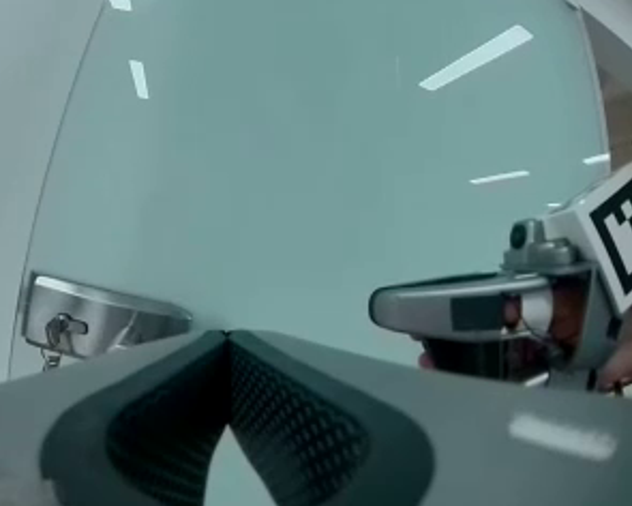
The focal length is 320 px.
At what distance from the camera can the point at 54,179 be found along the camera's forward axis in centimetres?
24.8

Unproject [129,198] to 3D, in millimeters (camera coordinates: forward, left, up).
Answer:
(282, 183, 48)

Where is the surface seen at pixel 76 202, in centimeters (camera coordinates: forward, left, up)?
(26.1, 23.5, 4.0)

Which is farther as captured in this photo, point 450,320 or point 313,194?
point 313,194

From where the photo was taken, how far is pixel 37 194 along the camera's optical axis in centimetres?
24.3

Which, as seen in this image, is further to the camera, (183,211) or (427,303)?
(183,211)

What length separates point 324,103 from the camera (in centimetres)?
35.6

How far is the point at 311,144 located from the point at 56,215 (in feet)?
0.943

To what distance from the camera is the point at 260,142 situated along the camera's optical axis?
1.081 feet

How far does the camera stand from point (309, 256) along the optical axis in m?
0.364

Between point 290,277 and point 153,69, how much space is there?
27.3 cm

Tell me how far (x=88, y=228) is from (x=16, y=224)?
8.2cm

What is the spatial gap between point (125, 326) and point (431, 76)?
0.494 m

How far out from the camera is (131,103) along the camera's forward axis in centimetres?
27.0

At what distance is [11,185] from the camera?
9.02 inches

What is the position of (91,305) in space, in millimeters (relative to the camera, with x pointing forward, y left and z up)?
(265, 206, -62)

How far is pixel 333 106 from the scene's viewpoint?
14.21 inches

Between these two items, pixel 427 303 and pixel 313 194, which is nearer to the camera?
pixel 427 303

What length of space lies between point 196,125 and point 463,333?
29.1 cm

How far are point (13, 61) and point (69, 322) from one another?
0.294 meters

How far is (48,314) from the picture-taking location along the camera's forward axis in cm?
25.0
